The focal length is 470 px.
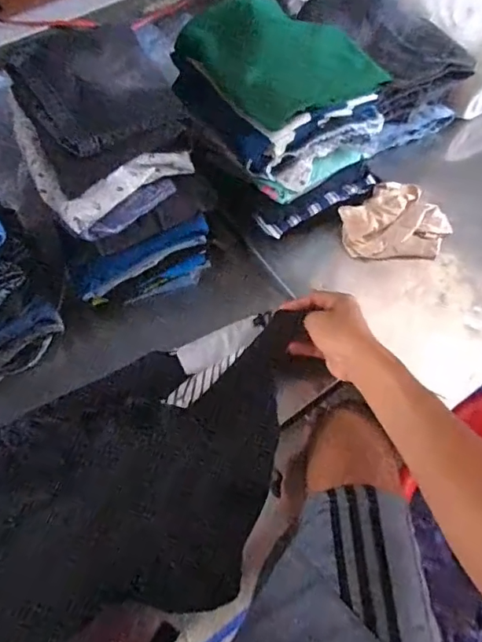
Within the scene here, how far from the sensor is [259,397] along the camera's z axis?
0.61 meters

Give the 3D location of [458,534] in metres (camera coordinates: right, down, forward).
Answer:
(0.179, 0.172, 0.421)

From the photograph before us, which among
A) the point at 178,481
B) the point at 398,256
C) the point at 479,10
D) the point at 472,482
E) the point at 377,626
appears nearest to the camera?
the point at 472,482

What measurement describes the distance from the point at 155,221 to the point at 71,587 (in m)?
0.42

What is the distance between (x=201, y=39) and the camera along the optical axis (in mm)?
573

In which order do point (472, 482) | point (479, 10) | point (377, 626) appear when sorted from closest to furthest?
1. point (472, 482)
2. point (377, 626)
3. point (479, 10)

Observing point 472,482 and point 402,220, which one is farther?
point 402,220

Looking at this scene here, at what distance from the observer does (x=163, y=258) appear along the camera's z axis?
2.088 feet

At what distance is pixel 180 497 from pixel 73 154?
1.351ft

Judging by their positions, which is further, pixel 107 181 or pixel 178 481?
pixel 178 481

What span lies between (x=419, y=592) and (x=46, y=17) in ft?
2.60

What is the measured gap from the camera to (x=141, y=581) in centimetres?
55.8

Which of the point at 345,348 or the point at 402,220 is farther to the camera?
the point at 402,220

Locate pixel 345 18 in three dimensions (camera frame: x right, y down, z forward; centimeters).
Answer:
(16.6, -47.9, 68.1)

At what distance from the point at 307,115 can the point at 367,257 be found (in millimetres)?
225

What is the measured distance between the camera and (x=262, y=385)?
2.004ft

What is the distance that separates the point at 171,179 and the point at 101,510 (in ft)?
1.31

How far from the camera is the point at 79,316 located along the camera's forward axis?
0.66m

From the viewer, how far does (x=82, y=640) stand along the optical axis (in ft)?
1.77

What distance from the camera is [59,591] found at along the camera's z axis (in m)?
0.56

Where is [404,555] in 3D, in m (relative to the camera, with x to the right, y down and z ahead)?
(0.173, 0.242, 0.543)

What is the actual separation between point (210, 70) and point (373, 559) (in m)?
0.60

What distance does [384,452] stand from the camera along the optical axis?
58.6 cm
